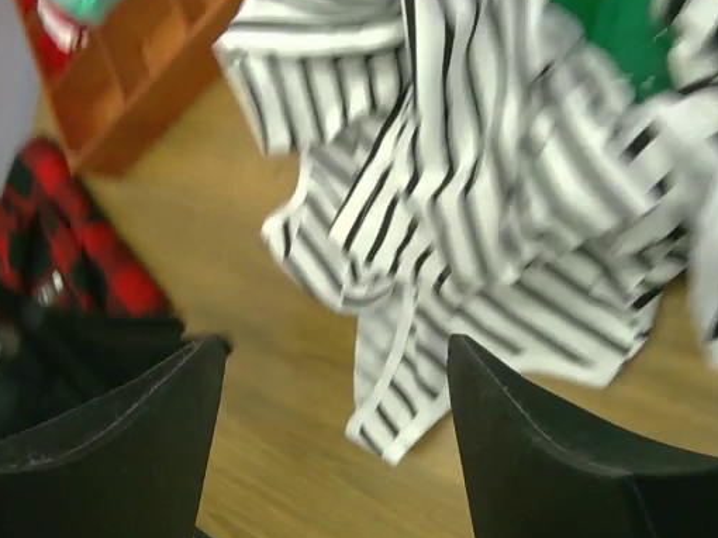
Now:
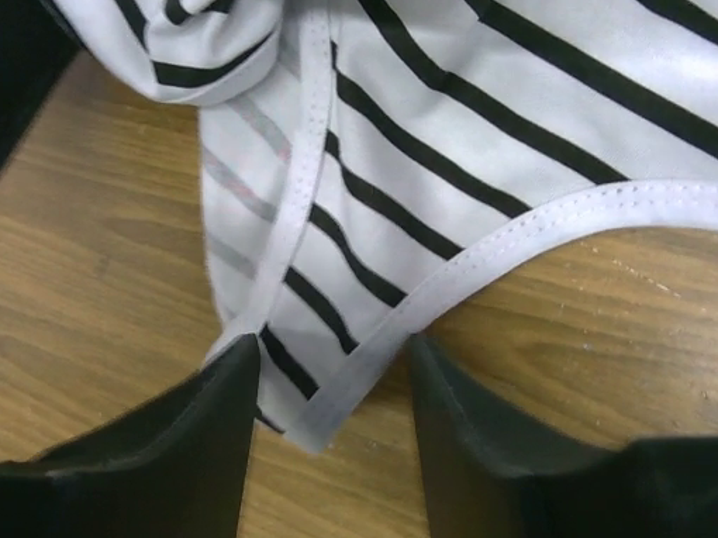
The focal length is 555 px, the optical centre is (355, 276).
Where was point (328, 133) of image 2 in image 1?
[411, 325]
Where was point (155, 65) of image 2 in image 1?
[343, 299]
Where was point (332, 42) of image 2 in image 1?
[415, 293]
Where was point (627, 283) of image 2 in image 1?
hidden
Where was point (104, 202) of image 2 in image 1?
[304, 343]
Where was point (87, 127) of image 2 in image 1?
[302, 309]
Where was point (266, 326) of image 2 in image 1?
[379, 404]
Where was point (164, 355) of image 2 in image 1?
[321, 420]
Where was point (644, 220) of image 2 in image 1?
[531, 370]
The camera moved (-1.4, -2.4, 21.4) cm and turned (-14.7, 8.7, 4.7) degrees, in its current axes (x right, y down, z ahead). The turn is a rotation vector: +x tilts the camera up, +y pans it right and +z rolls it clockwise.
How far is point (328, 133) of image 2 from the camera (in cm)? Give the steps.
Same point in image 1: (411, 325)
Lens distortion: small
Corrected for the turn = (411, 325) rotated by (14.7, -8.7, -4.7) degrees = (324, 180)
Parallax in y = 180 - 133 = 47 px
Pixels from centre = 180 - 276 = -96 px
Depth = (focal length * move down - pixels from centre * move ahead) / parallax = (555 * (-2.4) - (-96) * 21.4) / 47 = (-1332 - (-2054.4)) / 47 = 722.4 / 47 = 15.4 cm
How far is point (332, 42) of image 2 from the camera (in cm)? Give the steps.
Same point in image 1: (415, 293)
Lens distortion: small
Corrected for the turn = (415, 293) rotated by (14.7, -8.7, -4.7) degrees = (326, 147)
Parallax in y = 147 - 42 = 105 px
Pixels from centre = 147 - 276 = -129 px
Depth = (focal length * move down - pixels from centre * move ahead) / parallax = (555 * (-2.4) - (-129) * 21.4) / 105 = (-1332 - (-2760.6)) / 105 = 1428.6 / 105 = 13.6 cm
